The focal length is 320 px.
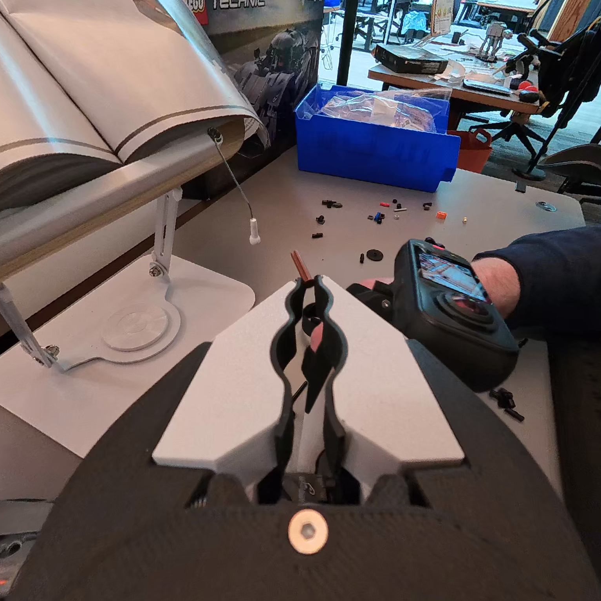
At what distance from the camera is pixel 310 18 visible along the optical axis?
0.58m

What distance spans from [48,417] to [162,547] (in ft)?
0.97

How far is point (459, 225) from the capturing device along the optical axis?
52.3 cm

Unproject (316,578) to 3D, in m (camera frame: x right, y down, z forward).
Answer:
(0.002, 0.039, 0.043)

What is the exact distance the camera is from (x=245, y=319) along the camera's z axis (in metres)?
0.10

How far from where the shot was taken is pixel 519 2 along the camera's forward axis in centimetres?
465.6

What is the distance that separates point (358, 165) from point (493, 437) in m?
0.60

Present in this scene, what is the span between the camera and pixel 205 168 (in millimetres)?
266

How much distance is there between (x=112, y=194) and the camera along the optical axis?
0.19m

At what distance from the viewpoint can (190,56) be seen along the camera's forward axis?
0.23 m

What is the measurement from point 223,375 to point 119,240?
17.12 inches

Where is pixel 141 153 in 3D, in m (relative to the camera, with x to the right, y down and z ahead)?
(-0.102, -0.094, 0.211)

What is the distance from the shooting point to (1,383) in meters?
0.28

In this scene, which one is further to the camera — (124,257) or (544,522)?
(124,257)

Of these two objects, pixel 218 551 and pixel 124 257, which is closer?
pixel 218 551

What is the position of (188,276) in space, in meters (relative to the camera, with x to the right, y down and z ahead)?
(-0.137, -0.028, 0.393)

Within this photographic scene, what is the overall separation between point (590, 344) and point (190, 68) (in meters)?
0.45

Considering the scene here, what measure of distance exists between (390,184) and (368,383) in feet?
1.95

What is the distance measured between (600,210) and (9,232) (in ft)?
8.79
